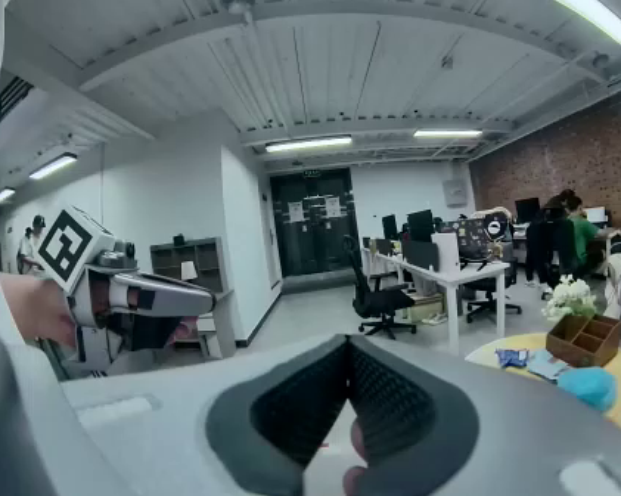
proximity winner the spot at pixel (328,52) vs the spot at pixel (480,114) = the spot at pixel (328,52)
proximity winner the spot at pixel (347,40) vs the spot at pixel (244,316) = the spot at pixel (347,40)
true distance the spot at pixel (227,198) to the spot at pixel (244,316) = 1.42 m
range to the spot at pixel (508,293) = 2.38 m
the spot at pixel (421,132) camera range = 2.72 m
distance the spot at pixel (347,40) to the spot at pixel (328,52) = 0.23 m
